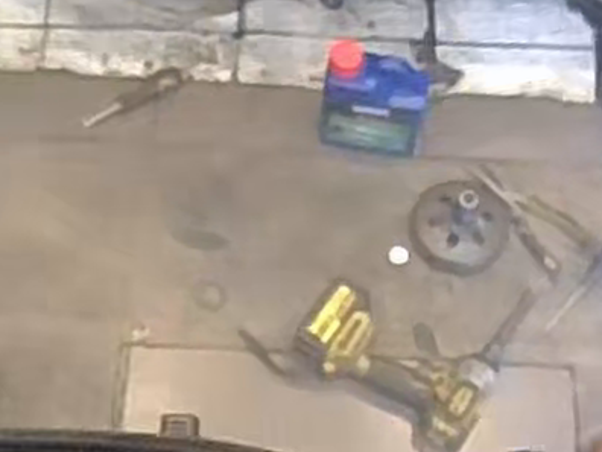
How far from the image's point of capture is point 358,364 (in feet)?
4.970

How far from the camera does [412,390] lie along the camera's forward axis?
151.1 cm

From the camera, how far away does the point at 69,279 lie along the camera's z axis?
1587 millimetres

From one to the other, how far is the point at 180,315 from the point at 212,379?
0.103 m

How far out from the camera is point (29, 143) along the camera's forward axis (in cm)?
172.7

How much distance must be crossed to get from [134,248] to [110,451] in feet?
2.816

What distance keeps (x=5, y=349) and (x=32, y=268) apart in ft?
0.400

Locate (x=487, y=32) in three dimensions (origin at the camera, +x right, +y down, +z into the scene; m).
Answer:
(0.310, -0.321, 1.902)

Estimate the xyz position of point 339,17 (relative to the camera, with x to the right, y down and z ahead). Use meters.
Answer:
(0.064, -0.346, 1.895)

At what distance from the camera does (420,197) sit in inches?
66.65

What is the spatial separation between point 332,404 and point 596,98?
677 mm

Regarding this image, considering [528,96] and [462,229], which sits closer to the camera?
[462,229]

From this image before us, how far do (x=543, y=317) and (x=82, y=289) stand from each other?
0.665 metres

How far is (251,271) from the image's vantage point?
64.17 inches

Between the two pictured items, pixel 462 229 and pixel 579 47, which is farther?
pixel 579 47

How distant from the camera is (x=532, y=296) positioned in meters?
1.639

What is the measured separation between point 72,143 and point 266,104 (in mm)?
310

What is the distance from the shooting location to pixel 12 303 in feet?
5.147

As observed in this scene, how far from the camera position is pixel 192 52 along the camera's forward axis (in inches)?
72.71

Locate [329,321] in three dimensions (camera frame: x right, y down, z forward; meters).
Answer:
(0.037, 0.129, 1.505)
